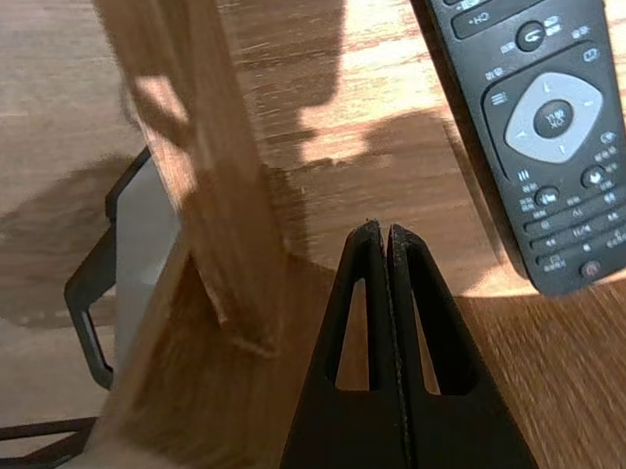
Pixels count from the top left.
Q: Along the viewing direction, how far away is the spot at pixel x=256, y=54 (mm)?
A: 175 mm, roughly.
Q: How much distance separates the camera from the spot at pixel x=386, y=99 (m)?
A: It's 0.18 m away.
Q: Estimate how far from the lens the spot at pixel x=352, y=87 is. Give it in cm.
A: About 18 cm from the camera.
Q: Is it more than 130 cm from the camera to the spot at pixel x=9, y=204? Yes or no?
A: no
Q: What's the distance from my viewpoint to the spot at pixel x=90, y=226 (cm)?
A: I'd estimate 79 cm.
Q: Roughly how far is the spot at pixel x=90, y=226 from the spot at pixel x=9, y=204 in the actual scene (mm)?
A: Estimated: 114 mm.
